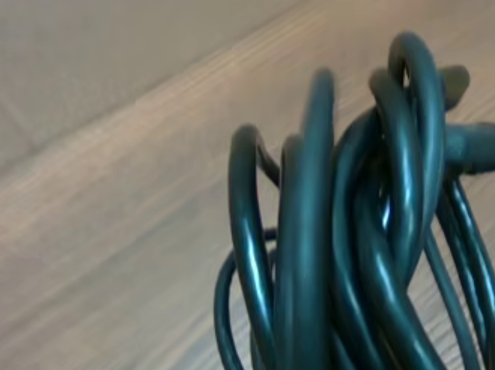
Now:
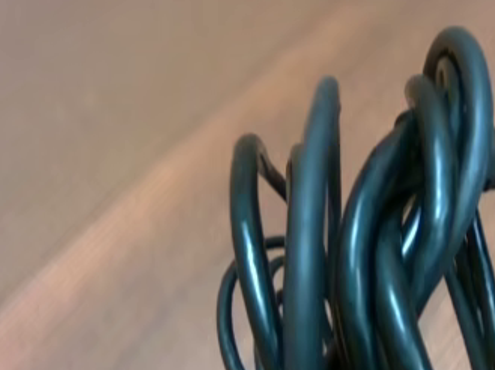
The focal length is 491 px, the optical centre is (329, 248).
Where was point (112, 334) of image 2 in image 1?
[137, 211]
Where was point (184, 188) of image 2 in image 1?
[245, 82]
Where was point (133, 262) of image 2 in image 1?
[175, 144]
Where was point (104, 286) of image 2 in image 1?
[142, 161]
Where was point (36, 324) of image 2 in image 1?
[68, 181]
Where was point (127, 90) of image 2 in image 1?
out of view
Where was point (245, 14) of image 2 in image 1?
out of view
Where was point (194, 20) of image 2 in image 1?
out of view
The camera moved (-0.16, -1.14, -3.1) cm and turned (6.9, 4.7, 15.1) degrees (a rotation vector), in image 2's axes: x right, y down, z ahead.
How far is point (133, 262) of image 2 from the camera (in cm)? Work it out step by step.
Match in image 1: (175, 144)
Lens distortion: small
With the camera's turn undone = (175, 144) rotated by (-6.9, -4.7, -15.1) degrees = (118, 251)
Parallax in x = 118 − 133 = -15 px
Pixels from centre = 118 − 329 = -211 px
Depth = (focal length × move right − pixels from centre × move ahead) / parallax = (491 × (-0.16) − (-211) × (-3.1)) / (-15) = (-78.56 − 654.1) / (-15) = -732.66 / (-15) = 48.8 cm
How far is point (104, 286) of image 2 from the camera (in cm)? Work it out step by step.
Match in image 1: (142, 161)
Lens distortion: small
With the camera's turn undone = (142, 161) rotated by (-6.9, -4.7, -15.1) degrees = (87, 277)
Parallax in x = 87 − 104 = -17 px
Pixels from centre = 87 − 329 = -242 px
Depth = (focal length × move right − pixels from centre × move ahead) / parallax = (491 × (-0.16) − (-242) × (-3.1)) / (-17) = (-78.56 − 750.2) / (-17) = -828.76 / (-17) = 48.8 cm
